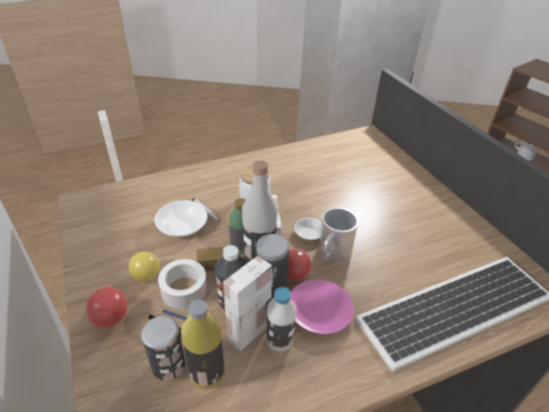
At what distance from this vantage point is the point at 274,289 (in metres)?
0.938

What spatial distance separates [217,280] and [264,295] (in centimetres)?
11.9

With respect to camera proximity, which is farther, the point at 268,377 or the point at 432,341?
the point at 432,341

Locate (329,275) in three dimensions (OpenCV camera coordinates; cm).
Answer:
(13.0, 16.6, 103.0)

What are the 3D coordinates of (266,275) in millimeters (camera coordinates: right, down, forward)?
(-16, 130, 801)

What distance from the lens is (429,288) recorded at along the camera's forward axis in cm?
99.3

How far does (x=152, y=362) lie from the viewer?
780 mm

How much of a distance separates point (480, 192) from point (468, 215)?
0.068 metres

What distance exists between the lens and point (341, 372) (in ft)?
2.779

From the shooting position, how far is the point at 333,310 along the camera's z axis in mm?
951

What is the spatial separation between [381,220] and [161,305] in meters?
0.617

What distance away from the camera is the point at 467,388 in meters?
1.449

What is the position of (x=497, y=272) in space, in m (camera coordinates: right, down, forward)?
(0.521, 0.156, 1.036)

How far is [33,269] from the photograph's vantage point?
134.0 centimetres

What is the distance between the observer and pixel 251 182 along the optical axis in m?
1.136

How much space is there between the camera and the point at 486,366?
133.6 cm

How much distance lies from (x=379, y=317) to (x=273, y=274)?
245 mm

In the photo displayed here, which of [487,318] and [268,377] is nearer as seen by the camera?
[268,377]

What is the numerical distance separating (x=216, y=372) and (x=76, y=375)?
28.0cm

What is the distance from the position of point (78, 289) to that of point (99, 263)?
8.3 centimetres
